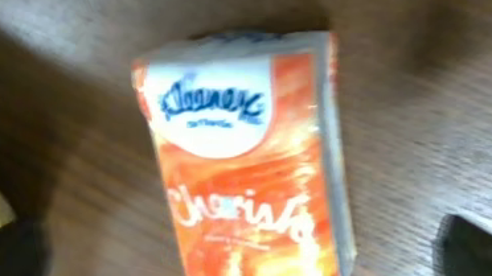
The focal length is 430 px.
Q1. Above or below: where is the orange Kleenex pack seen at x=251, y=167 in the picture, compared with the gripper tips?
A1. Above

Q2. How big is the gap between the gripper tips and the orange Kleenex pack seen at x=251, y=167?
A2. Approximately 1.7cm

